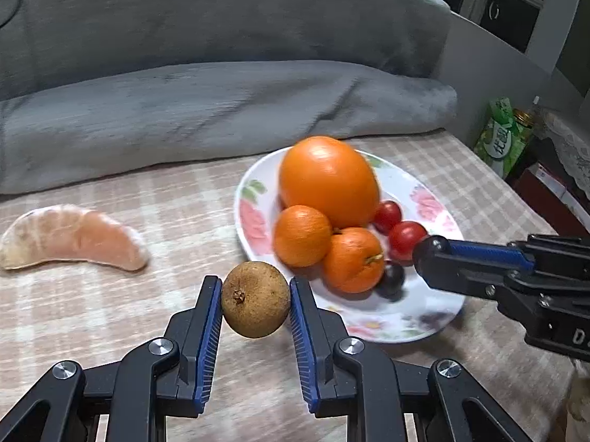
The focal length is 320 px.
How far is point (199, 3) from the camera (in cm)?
24.0
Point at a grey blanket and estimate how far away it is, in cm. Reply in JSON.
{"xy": [115, 1], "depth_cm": 20.6}
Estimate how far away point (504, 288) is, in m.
0.11
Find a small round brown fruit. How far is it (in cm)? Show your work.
Pixel: (255, 290)
Opposite edges: (221, 299), (289, 299)
Span in pixels = 289 - 221 = 68 px
Real span ≈ 2.5 cm
Depth = focal length * real span / span in pixels = 320 * 2.5 / 68 = 11.8 cm
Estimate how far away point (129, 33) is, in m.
0.23
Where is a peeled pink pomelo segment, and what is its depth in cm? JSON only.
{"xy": [62, 230], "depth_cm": 18.4}
